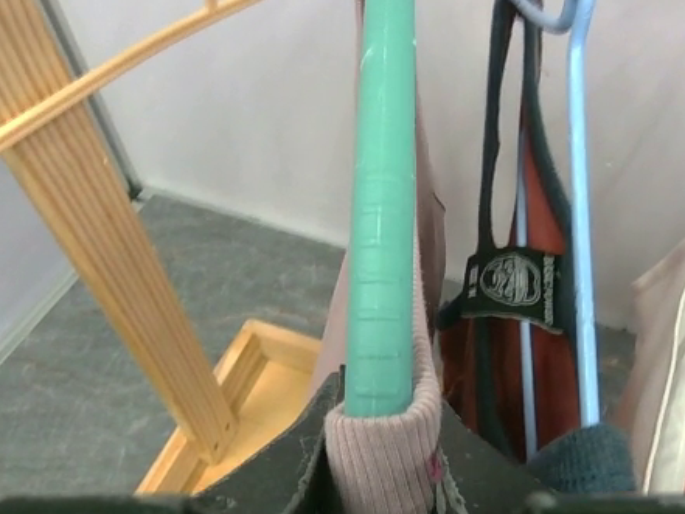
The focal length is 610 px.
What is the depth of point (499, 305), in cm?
23.8
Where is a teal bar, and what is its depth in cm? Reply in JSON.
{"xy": [382, 222], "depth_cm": 10.4}
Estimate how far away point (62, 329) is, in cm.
68.3
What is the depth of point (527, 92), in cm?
26.1
